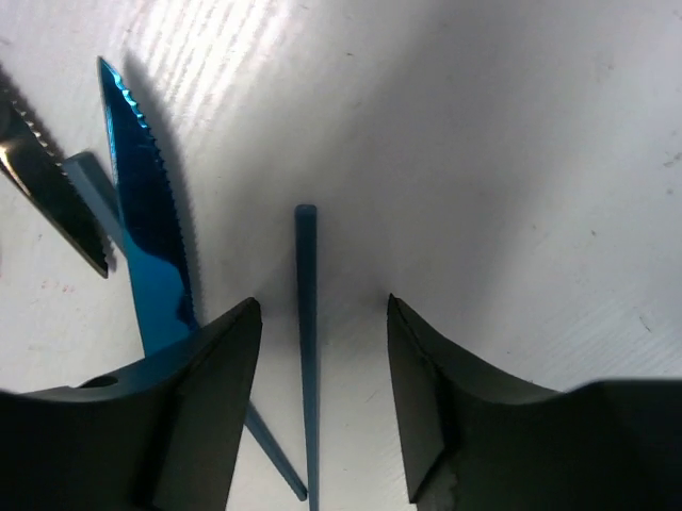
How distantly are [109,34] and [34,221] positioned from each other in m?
0.064

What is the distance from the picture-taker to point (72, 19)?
0.102m

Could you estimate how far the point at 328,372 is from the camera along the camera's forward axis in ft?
0.549

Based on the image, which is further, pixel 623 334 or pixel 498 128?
pixel 623 334

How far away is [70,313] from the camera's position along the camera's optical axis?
0.149 m

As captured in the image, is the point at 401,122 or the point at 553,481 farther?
the point at 401,122

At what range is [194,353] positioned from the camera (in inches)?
3.62

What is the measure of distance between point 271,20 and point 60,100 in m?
0.061

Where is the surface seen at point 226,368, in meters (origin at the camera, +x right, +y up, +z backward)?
(-0.028, -0.026, -0.102)

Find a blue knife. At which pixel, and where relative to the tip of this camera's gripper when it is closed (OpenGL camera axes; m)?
(144, 235), offset (-0.053, 0.024, 0.024)

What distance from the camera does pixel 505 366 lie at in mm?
168

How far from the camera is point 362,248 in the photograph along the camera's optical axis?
13.8 centimetres

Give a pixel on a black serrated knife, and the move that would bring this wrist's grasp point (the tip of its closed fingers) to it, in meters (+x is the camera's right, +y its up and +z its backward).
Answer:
(53, 192), offset (-0.078, 0.037, 0.028)

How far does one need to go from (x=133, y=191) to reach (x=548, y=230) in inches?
5.07

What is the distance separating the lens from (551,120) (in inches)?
4.63

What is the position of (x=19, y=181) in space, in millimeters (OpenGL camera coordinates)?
(-93, 23, -120)

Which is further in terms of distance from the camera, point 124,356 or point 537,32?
point 124,356

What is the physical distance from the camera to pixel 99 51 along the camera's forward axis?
0.105 m

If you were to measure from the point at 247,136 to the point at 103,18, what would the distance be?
0.044 metres

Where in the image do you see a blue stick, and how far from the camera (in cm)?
[307, 320], 15.3 cm
